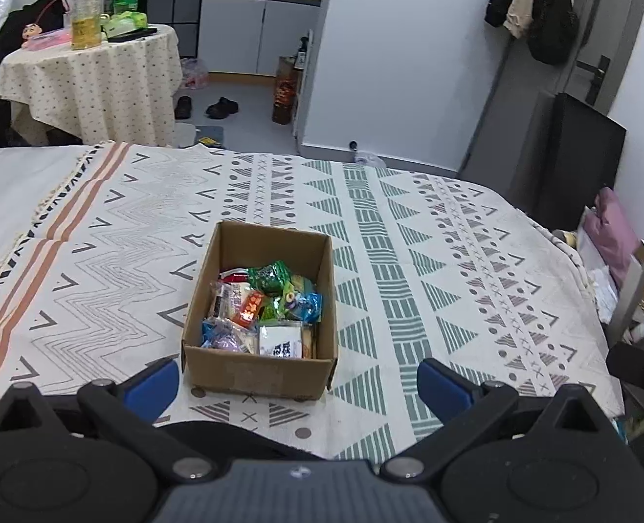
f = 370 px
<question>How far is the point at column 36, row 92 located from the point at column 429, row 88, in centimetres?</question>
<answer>167 centimetres</answer>
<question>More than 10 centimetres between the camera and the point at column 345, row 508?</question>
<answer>no</answer>
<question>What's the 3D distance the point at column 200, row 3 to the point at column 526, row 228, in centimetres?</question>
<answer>267 centimetres</answer>
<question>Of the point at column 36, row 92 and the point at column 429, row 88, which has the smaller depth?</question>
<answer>the point at column 36, row 92</answer>
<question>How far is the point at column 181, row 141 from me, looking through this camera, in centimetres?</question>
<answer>175 centimetres</answer>
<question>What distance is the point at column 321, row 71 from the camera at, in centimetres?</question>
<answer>155 centimetres</answer>
